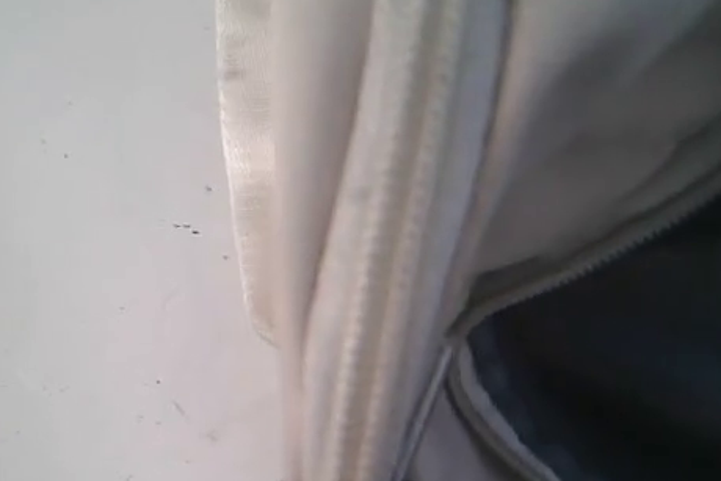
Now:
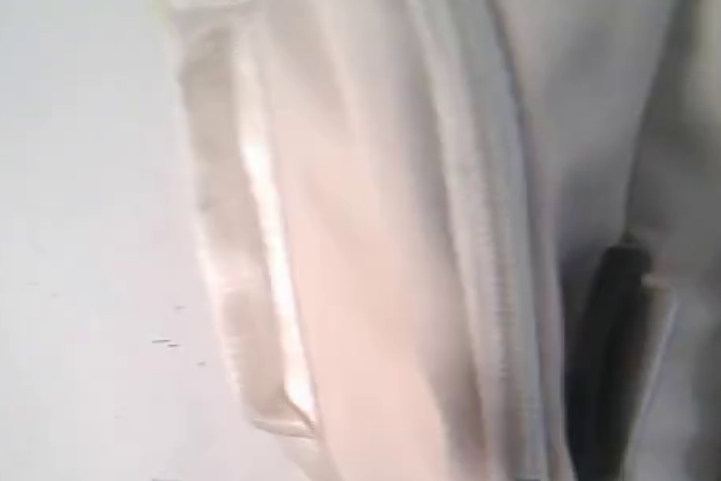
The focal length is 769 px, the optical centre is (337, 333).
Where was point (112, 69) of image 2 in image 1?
out of view
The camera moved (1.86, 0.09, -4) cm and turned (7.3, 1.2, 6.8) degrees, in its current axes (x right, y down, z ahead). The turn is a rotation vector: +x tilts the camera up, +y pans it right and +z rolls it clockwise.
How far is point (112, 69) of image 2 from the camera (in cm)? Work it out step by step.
Same point in image 1: out of view, so can't triangulate
Estimated depth ≈ 30.7 cm
